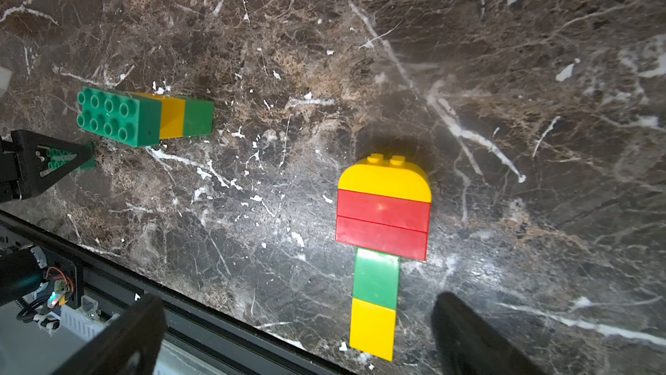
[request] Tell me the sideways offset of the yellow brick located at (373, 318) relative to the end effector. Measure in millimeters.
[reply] 55 mm to the right
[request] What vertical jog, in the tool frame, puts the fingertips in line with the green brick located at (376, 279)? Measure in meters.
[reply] 0.08 m down
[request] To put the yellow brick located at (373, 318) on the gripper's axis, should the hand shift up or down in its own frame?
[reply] Down
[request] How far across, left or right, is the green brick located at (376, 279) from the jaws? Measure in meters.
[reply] 0.06 m to the right
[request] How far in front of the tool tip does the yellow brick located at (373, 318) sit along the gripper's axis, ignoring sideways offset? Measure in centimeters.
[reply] Approx. 7 cm
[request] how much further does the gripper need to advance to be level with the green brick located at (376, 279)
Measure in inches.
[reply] Approx. 3 in
